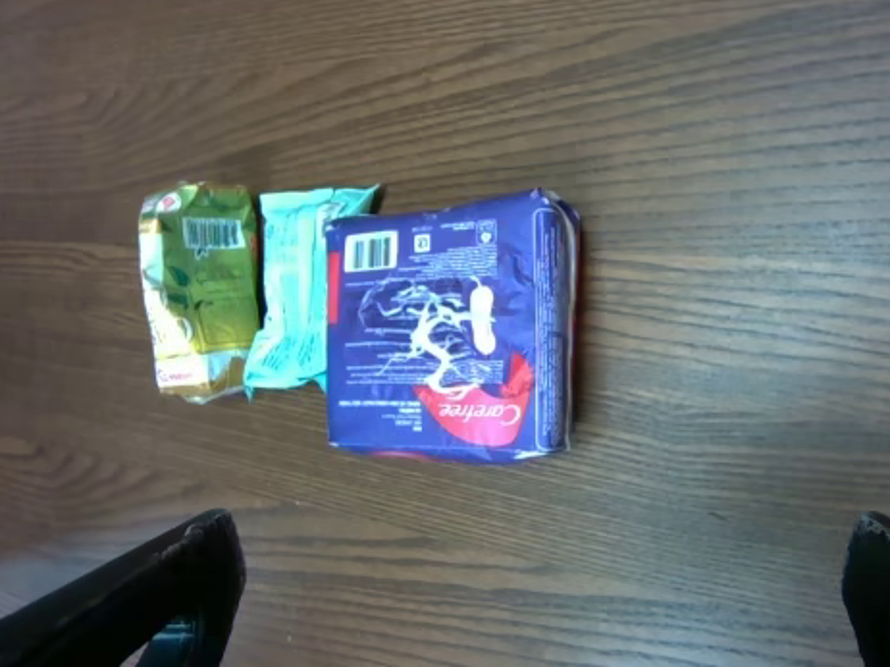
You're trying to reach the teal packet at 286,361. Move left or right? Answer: Hmm, left.
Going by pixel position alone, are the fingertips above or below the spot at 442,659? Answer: In the picture, the fingertips are above the spot at 442,659.
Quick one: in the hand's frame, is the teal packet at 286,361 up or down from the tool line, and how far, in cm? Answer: You'd move 10.2 cm down.
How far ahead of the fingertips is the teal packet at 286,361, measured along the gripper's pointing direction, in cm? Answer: The teal packet at 286,361: 24.5 cm.
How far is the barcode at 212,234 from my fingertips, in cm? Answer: Estimated at 32.2 cm.
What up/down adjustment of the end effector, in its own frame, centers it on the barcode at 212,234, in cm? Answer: Go 3.1 cm down.
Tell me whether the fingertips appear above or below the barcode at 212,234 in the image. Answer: In the image, the fingertips are below the barcode at 212,234.
